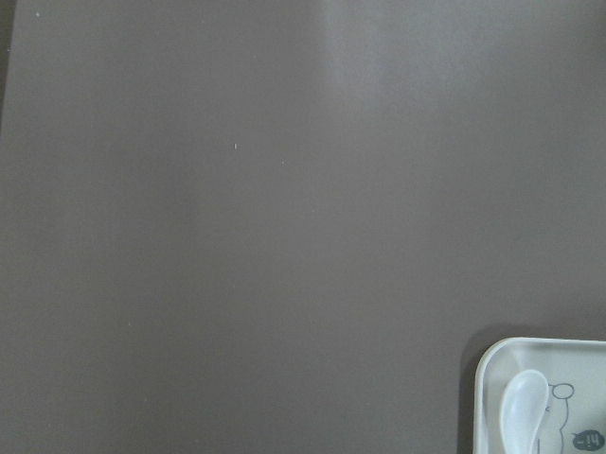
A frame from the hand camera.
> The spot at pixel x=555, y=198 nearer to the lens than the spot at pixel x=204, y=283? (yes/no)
no
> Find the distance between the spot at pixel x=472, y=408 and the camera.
33.0 cm
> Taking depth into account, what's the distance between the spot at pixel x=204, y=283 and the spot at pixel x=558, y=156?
29.8 cm
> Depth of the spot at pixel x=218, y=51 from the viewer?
32.0 cm
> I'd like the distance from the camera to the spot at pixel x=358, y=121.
33.3 cm
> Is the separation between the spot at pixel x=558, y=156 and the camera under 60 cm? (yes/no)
yes
